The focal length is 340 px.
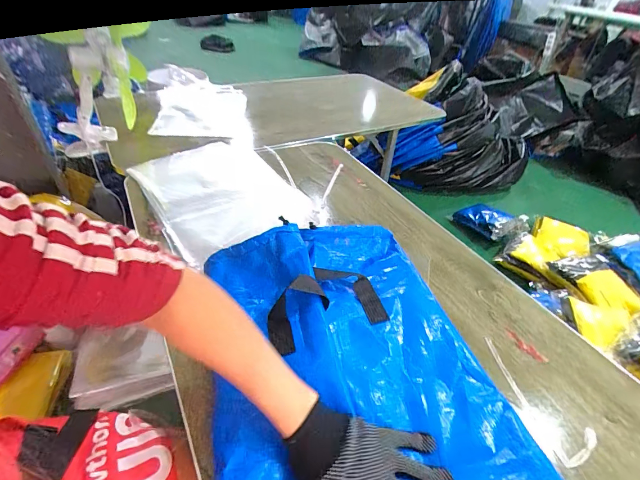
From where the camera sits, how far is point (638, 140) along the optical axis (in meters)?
1.93

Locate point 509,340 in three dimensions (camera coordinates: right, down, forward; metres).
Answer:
(0.305, 0.161, 0.540)

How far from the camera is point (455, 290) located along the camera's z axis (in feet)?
2.01

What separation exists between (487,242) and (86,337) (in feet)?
4.80

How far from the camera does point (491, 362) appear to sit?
510 mm

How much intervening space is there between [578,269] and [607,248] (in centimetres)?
22.5

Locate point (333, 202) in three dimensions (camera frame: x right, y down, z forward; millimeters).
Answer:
(31, -85, 758)

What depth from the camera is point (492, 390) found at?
0.45 m

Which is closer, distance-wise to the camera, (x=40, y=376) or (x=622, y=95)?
(x=40, y=376)

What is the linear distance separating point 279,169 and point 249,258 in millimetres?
391

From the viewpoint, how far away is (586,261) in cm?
121.7

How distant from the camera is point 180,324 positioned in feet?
1.18

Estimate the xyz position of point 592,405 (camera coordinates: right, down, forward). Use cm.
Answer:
(37.5, 22.7, 46.2)

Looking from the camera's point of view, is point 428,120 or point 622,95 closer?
point 428,120

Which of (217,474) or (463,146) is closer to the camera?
(217,474)

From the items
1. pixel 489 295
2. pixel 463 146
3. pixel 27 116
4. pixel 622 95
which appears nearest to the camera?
pixel 489 295

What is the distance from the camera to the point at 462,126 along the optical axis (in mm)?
1624

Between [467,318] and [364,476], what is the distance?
1.046ft

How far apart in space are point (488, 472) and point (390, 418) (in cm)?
11.5

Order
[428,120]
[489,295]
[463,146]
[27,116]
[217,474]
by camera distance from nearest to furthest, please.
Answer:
[217,474]
[489,295]
[27,116]
[428,120]
[463,146]

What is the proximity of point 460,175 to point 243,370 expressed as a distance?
1612 mm

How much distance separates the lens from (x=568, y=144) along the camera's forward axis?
2219 mm

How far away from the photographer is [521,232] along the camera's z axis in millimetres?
1439
